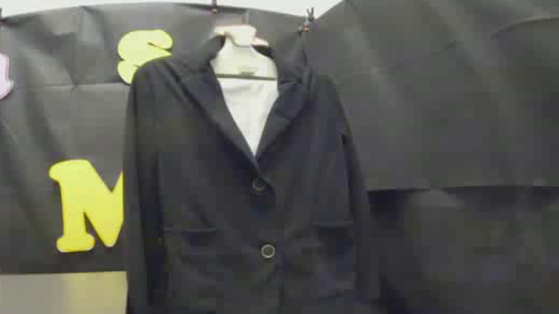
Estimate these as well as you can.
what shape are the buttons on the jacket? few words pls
round
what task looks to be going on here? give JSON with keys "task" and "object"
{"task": "hanging or handling a garment on a hanger", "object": "dark jacket"}
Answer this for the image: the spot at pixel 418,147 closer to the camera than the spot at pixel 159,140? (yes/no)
No.
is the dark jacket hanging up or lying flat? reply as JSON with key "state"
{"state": "hanging up"}
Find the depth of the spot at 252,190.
25.0 inches.
